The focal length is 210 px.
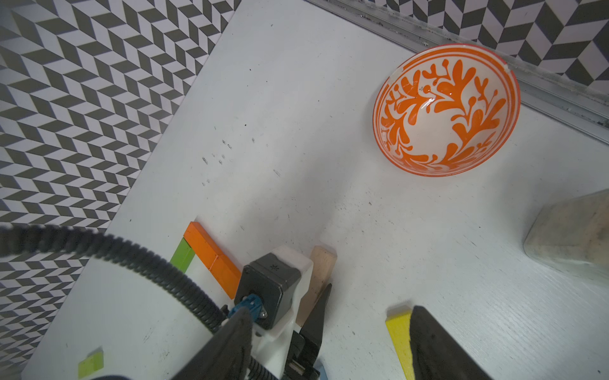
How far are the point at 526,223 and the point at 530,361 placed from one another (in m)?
0.108

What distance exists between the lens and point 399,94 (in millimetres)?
238

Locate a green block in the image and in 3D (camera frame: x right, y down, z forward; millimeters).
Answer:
[183,258], at (-216, 97, 351)

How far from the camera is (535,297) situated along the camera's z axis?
182mm

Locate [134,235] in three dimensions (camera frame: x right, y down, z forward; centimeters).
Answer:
(-36.7, 7.7, 43.6)

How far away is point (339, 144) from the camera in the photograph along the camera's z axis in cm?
28.0

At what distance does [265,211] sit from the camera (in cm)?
31.1

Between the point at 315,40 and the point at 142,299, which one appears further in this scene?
the point at 142,299

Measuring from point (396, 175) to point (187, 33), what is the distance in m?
0.478

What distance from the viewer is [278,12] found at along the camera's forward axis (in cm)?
37.1

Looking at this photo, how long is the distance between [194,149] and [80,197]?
0.962 ft

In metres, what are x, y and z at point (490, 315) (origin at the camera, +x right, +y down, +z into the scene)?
(0.159, 0.101, 0.192)

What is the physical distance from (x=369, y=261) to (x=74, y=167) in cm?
58.2

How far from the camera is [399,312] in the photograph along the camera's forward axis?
22.0 cm

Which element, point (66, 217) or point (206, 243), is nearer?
point (206, 243)

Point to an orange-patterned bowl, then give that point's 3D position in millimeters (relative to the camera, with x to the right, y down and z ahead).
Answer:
[395, 99], at (91, -100, 238)

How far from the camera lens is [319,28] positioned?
1.074ft

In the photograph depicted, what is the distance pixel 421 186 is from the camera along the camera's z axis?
0.233 metres

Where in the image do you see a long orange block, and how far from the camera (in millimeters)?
(212, 256), 323 millimeters
